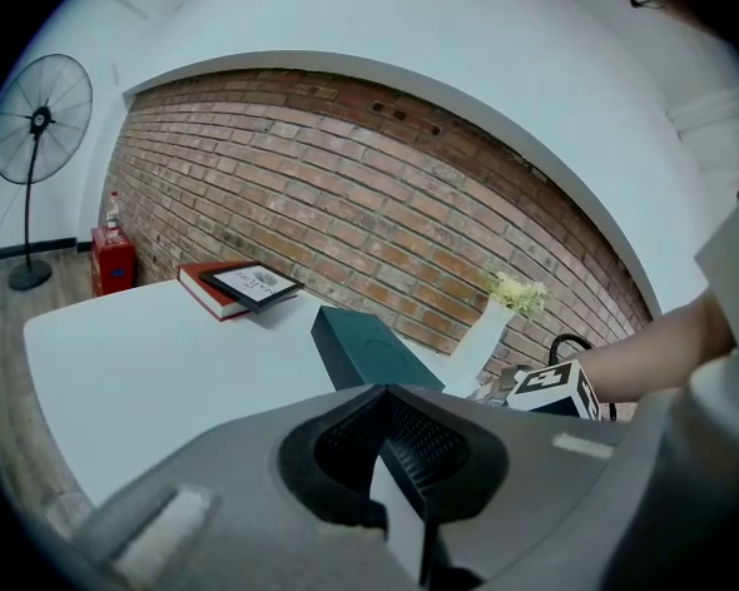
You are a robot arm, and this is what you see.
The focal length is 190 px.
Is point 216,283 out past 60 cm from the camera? No
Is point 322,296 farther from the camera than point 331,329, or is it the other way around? point 322,296
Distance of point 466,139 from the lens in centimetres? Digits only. 43.5
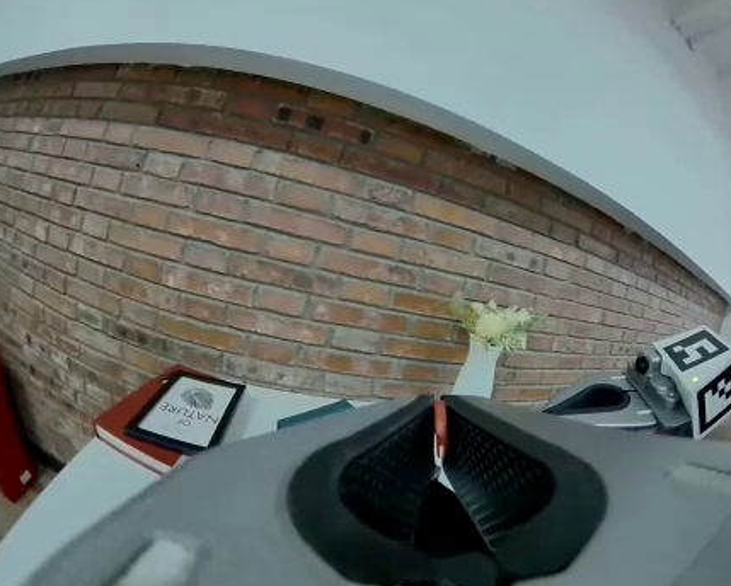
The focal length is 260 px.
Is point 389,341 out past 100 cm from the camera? No
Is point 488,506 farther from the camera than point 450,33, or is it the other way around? point 450,33
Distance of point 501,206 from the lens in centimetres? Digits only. 58.5
